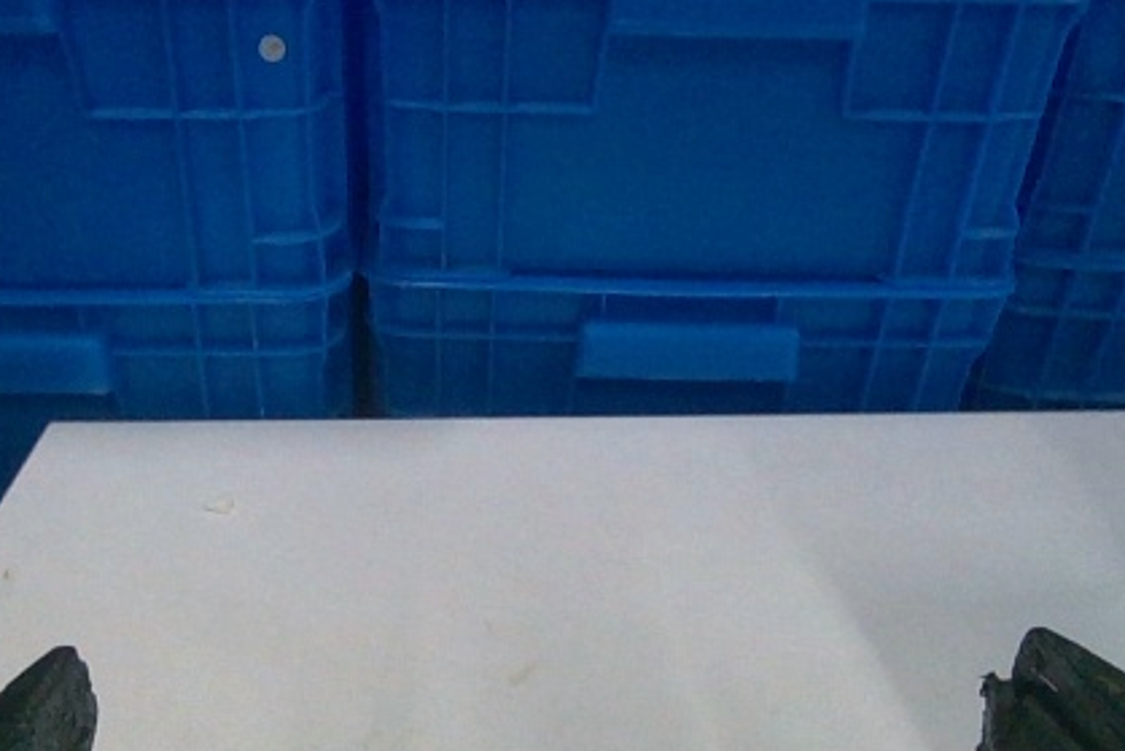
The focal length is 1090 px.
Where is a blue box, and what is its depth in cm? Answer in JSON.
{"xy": [741, 76], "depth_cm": 46.6}
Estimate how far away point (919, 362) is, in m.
0.54
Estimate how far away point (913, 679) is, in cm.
36.2
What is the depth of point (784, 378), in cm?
52.5
